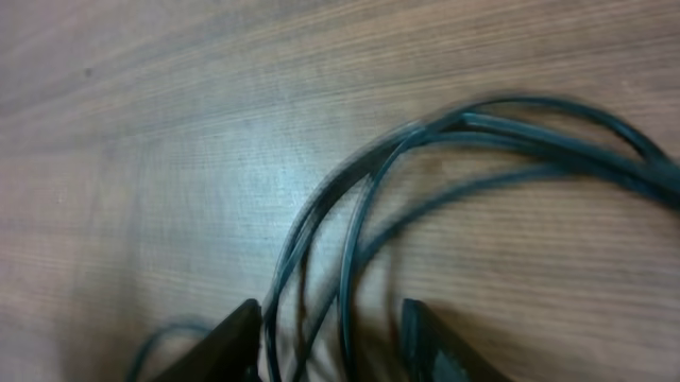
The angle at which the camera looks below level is 61°.
